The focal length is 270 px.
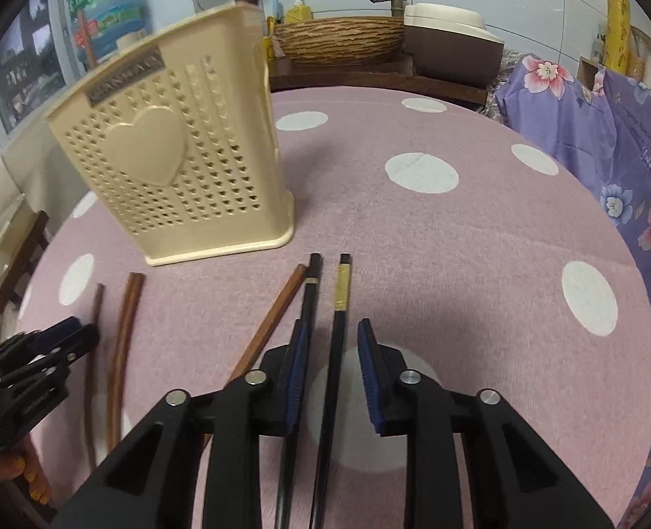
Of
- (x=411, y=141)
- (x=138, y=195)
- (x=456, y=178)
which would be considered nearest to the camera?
(x=138, y=195)

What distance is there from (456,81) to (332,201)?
497mm

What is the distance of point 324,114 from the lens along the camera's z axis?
12.84 inches

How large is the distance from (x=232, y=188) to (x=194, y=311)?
85mm

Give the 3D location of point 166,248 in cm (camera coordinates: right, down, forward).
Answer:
(-12.3, -1.2, 18.0)

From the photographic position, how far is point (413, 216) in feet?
0.628

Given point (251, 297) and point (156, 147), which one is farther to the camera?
point (251, 297)

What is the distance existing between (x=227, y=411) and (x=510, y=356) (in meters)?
0.145

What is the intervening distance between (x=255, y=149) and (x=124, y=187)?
92 mm

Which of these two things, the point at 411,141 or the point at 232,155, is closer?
the point at 232,155

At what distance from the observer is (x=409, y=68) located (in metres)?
0.501

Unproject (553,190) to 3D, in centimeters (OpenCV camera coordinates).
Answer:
(24.4, -7.9, 20.0)

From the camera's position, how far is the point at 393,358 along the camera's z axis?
0.094m

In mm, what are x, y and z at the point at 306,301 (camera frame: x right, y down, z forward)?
(-11, 21, 152)

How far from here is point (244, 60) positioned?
0.288ft

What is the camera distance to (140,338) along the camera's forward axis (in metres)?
0.151

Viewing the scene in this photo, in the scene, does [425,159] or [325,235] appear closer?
[325,235]

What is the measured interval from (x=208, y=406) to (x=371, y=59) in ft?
2.457

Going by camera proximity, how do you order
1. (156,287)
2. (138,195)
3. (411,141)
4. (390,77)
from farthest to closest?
(390,77)
(411,141)
(156,287)
(138,195)

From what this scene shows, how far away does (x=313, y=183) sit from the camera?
228mm

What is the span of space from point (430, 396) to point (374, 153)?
0.777 feet

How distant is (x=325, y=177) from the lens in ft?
0.759

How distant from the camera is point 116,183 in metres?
0.124
